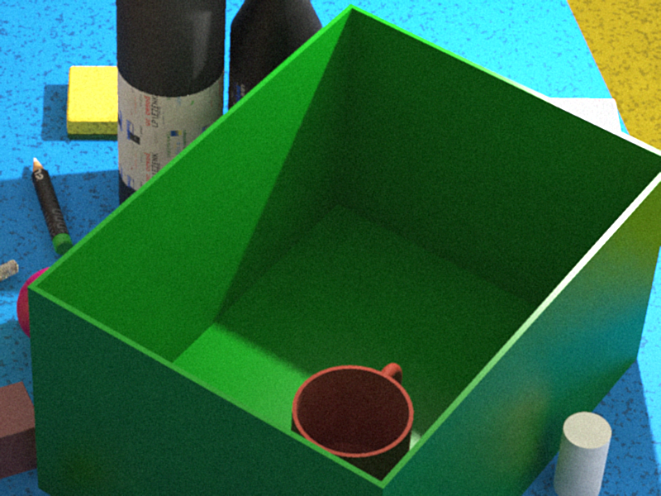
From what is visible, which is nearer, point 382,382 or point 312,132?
point 382,382

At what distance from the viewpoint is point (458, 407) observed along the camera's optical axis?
5.287ft

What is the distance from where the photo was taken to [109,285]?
1.763m

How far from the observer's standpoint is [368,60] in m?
1.929

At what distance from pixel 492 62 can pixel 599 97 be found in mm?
106

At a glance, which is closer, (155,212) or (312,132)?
(155,212)

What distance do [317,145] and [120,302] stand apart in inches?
10.33

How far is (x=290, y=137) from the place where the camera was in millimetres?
1916

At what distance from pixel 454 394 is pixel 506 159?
0.193 m

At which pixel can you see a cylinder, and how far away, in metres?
[582, 455], 1.799 metres

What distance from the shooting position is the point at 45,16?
2222 millimetres

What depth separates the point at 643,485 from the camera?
1.855 m

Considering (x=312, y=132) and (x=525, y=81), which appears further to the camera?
(x=525, y=81)

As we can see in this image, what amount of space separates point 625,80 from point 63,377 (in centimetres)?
207.2

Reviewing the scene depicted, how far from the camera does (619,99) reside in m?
3.615

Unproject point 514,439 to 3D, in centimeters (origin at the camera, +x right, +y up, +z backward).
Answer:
(13.5, -14.1, -175.7)

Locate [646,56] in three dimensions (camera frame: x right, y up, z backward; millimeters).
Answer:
(489, 296, -3691)

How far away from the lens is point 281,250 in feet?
6.564
